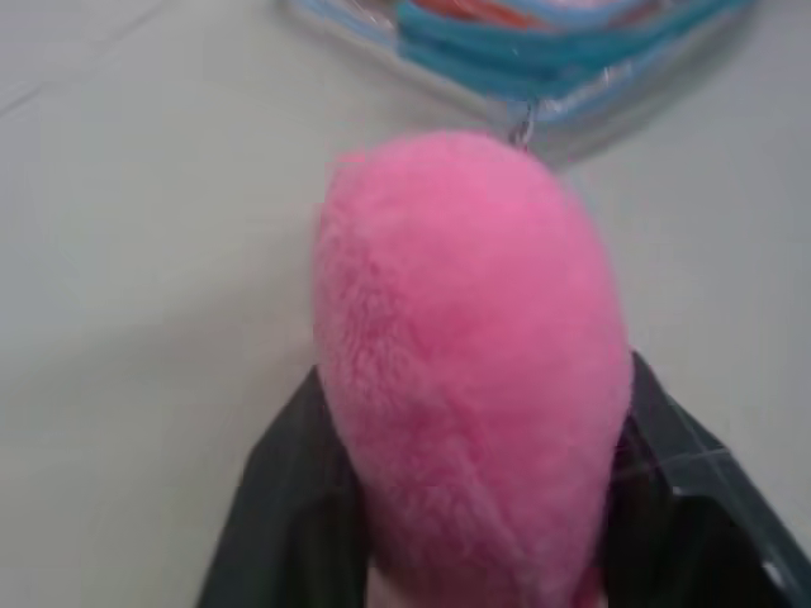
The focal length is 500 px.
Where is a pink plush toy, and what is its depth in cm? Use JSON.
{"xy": [474, 355], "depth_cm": 5.6}
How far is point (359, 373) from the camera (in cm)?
6.0
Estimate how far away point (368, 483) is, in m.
0.061
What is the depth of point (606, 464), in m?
0.061
